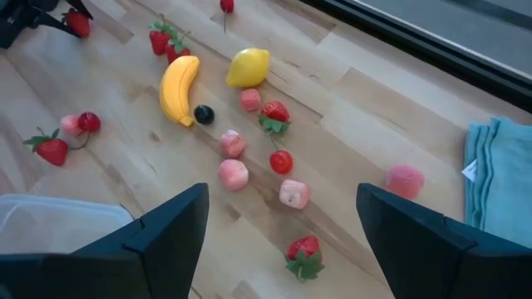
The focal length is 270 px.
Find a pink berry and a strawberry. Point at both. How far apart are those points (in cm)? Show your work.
Pink berry: at (294, 193), depth ≈ 26.4 cm
Strawberry: at (303, 252), depth ≈ 23.9 cm
Offset in the image plane ≈ 4.9 cm
Depth offset = 26.4 - 23.9 = 2.5 cm
Straight-line distance = √(offset in the image plane² + depth offset²) = √(4.9² + 2.5²) = 5.5 cm
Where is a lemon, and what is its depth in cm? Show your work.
Location: (250, 63)
Edges: (246, 87), (249, 48)
Size in pixels = √((249 - 246)² + (87 - 48)²) = 39 px
True size ≈ 4.6 cm
Depth = focal length · true size / size in pixels = 270 · 4.6 / 39 = 31.8 cm
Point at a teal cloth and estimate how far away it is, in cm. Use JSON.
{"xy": [497, 141], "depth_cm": 25.5}
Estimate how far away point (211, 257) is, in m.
0.279
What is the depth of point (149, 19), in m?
0.425
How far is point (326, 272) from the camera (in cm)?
25.6
